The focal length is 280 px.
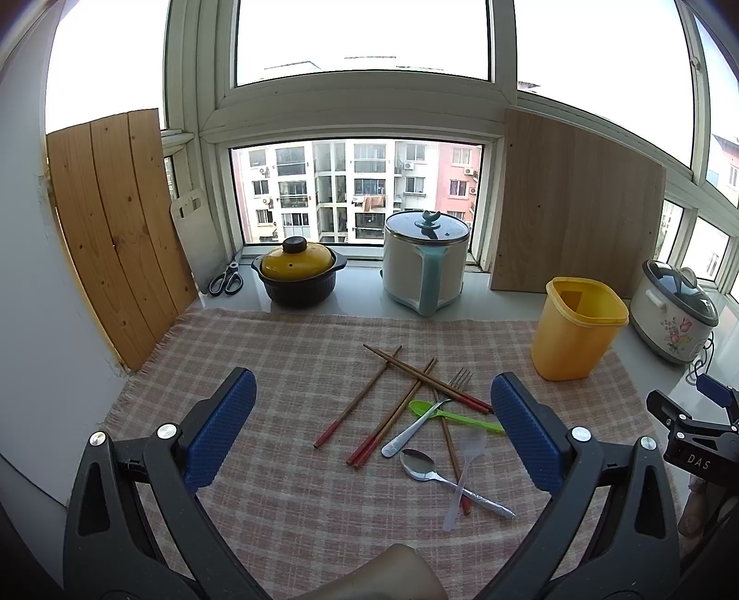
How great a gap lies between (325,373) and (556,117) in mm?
755

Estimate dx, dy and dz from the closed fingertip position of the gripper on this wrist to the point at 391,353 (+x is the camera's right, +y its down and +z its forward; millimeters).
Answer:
(34, 66, 327)

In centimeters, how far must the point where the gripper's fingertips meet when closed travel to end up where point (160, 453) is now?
9.7

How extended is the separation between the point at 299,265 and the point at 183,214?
12.26 inches

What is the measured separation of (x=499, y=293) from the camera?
60.5 cm

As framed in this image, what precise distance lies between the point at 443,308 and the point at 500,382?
0.471 m

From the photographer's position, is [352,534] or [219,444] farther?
[352,534]

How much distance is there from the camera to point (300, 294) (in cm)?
53.0

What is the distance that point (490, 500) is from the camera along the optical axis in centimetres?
24.5

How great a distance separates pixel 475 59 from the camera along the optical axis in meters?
0.435

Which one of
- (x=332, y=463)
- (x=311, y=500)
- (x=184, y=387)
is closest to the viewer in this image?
(x=311, y=500)

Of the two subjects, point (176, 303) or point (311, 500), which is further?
point (176, 303)

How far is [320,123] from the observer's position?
1.712 ft

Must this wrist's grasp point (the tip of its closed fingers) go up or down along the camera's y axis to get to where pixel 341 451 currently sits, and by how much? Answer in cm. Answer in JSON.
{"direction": "down", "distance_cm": 16.5}

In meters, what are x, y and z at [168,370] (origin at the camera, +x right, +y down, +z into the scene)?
(-0.359, 0.141, 0.397)

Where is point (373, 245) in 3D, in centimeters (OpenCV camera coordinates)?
(0.7, -12.1, 74.4)

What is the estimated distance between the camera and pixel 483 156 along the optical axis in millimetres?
581

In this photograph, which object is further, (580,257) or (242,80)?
(580,257)

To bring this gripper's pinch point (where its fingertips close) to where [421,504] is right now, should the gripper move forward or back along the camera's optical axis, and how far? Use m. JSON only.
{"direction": "forward", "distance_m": 0.122}

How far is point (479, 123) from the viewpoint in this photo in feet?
1.607

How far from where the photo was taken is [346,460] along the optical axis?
29.6 cm

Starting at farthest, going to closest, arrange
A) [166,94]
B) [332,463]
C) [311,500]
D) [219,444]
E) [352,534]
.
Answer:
[166,94]
[332,463]
[311,500]
[352,534]
[219,444]

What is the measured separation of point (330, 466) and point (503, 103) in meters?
0.711

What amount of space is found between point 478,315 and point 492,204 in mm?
263

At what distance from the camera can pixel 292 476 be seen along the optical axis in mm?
280

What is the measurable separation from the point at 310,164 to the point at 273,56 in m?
0.301

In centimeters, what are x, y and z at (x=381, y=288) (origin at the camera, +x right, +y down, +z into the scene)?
(2.4, -0.6, 62.5)
